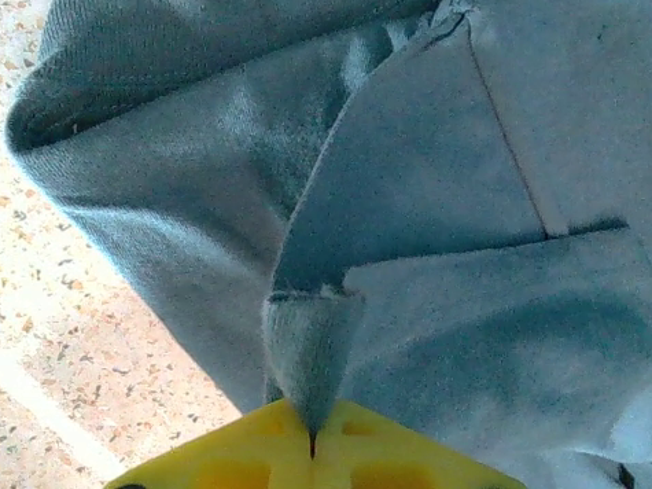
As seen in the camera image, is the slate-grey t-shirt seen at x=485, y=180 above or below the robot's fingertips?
above
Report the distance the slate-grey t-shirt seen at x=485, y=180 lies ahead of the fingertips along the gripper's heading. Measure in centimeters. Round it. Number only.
11
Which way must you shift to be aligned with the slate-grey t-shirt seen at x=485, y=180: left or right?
right
